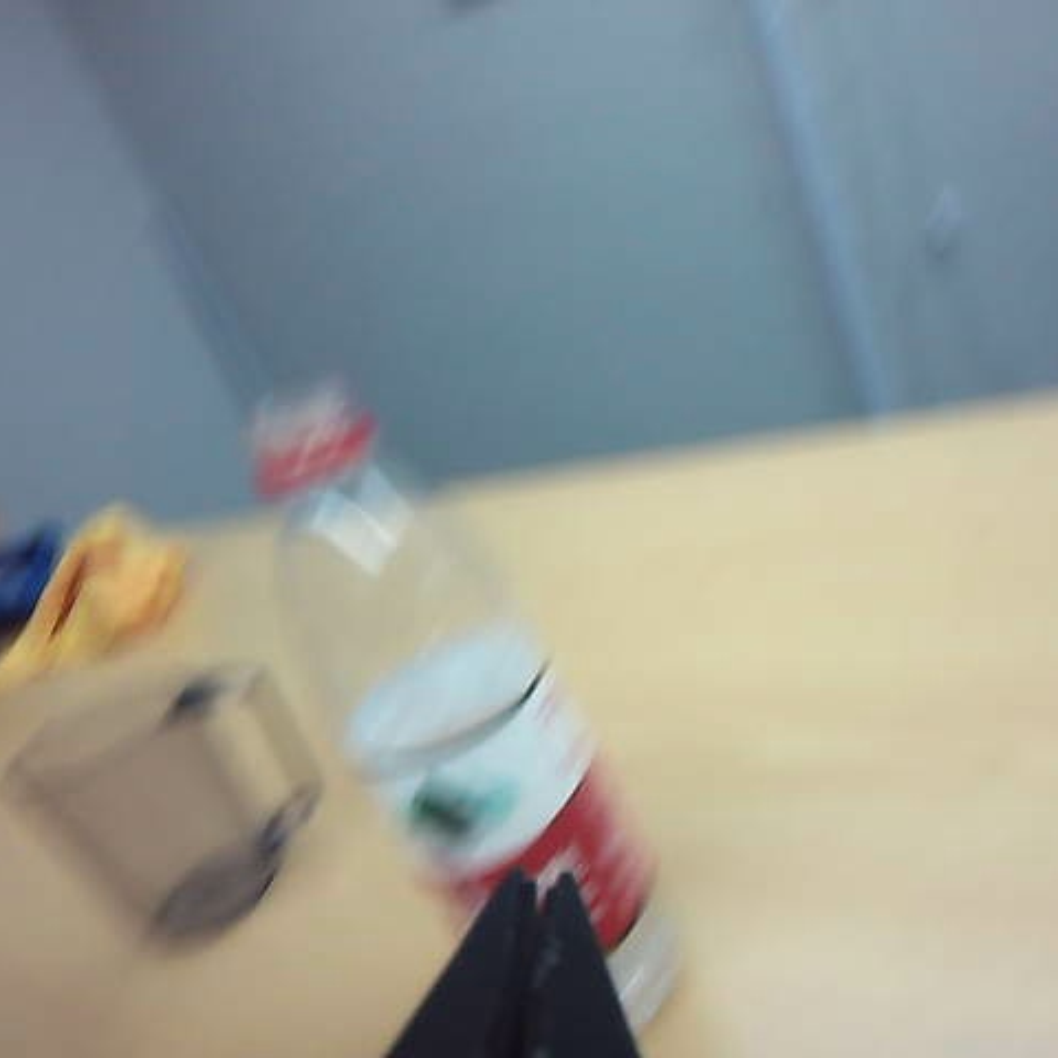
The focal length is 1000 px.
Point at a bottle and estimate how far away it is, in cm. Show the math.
Location: (461, 732)
Endpoints: (354, 766), (547, 663)
Size in pixels = √((547 - 354)² + (766 - 663)²) = 219 px
True size ≈ 6.0 cm
Distance from the camera = focal length × true size / size in pixels = 1000 × 6.0 / 219 = 27.4 cm
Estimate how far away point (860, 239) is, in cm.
181.3
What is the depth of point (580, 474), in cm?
83.8
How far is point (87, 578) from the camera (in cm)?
89.3
